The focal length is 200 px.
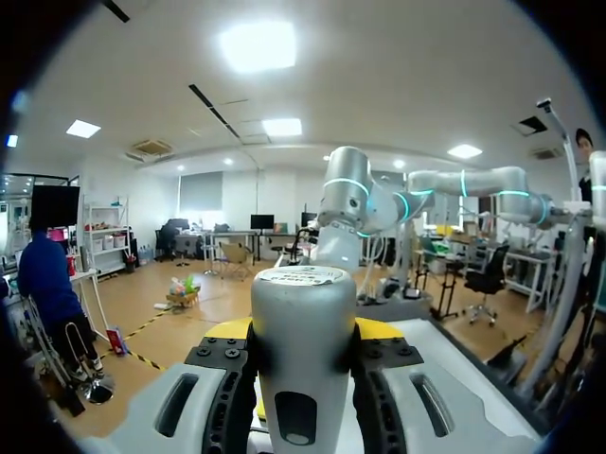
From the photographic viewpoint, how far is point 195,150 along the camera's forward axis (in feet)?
11.77

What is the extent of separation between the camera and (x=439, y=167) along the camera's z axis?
4091 mm

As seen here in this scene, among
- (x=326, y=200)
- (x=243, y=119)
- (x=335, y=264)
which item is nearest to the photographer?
(x=335, y=264)

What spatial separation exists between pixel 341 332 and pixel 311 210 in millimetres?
5073

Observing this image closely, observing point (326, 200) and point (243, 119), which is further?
point (243, 119)

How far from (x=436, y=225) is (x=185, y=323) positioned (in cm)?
531.0

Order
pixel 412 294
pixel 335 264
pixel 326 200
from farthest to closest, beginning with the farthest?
1. pixel 412 294
2. pixel 326 200
3. pixel 335 264

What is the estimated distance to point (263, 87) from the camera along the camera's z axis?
1.82m

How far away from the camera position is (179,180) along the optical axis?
15.870ft

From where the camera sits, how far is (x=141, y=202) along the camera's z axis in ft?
11.94

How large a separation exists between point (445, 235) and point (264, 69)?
4.62 meters

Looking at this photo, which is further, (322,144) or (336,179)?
(322,144)

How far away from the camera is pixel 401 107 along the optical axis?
6.918 ft

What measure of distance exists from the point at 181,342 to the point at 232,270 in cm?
277.2

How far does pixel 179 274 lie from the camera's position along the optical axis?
3.42 m

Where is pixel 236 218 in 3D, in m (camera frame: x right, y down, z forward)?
(-1.854, -0.420, 4.948)

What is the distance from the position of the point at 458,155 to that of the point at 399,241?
9.879 feet

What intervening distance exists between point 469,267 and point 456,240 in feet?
2.08

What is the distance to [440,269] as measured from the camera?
11.164 ft

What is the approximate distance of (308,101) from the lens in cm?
221.2

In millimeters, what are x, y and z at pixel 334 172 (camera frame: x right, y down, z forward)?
(56, -129, 404)

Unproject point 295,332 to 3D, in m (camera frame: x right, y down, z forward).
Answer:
(-0.005, 0.038, 0.071)

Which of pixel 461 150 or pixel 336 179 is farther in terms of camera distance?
pixel 461 150
